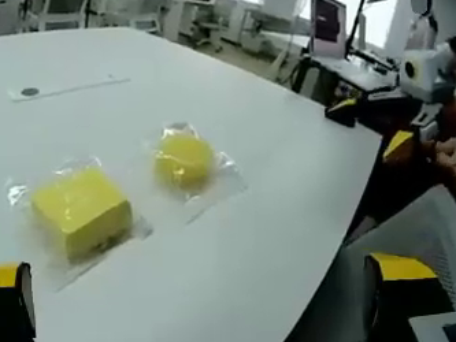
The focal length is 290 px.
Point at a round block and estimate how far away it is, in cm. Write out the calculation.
Pixel: (184, 160)
Edge pixels: (156, 162), (212, 162)
Size in the image = 212 − 156 = 56 px
True size ≈ 7.4 cm
Distance from the camera = focal length × true size / size in the image = 290 × 7.4 / 56 = 38.3 cm
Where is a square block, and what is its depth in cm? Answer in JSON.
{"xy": [81, 209], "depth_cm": 25.1}
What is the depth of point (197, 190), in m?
0.379
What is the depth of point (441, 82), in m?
0.270
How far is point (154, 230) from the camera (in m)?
0.302
